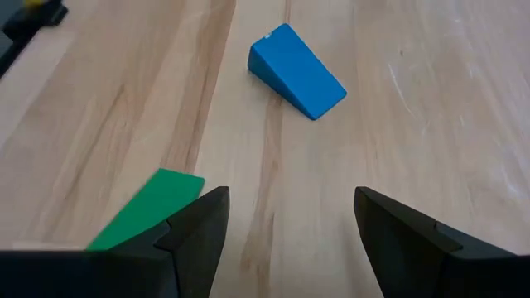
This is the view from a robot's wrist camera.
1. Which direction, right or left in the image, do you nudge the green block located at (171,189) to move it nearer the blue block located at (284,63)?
Right
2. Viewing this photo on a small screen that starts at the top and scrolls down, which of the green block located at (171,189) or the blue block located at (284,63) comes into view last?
The green block
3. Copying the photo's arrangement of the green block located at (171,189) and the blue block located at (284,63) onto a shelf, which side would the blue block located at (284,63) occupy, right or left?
Right
